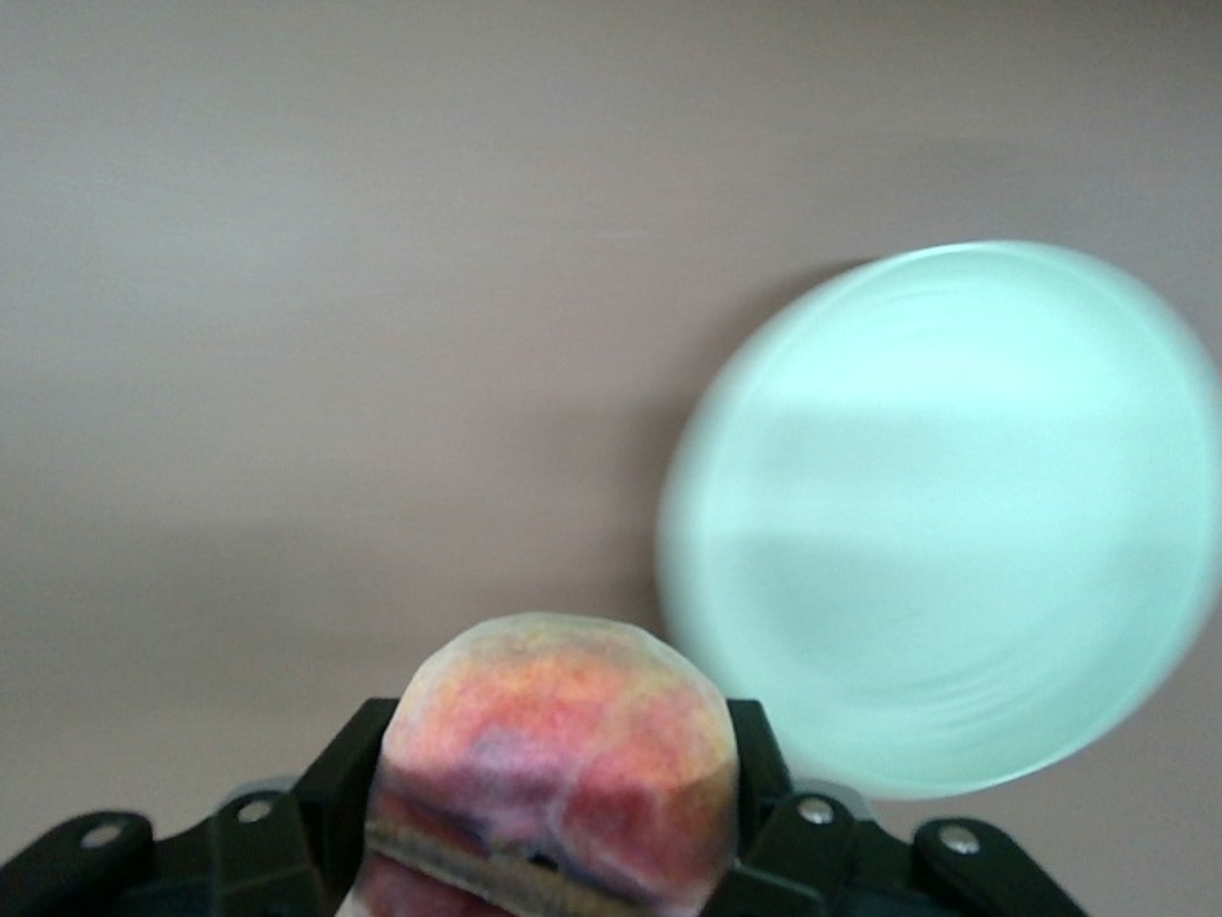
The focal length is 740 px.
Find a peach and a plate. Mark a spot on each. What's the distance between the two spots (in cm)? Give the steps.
Peach: pixel (562, 740), depth ≈ 12.1 cm
Plate: pixel (944, 495), depth ≈ 31.0 cm
Offset in the image plane ≈ 15.0 cm
Depth offset = 31.0 − 12.1 = 18.9 cm
Distance = √(offset in the image plane² + depth offset²) = √(15.0² + 18.9²) = 24.1 cm
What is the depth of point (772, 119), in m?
0.282
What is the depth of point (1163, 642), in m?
0.318
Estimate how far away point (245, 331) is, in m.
0.279
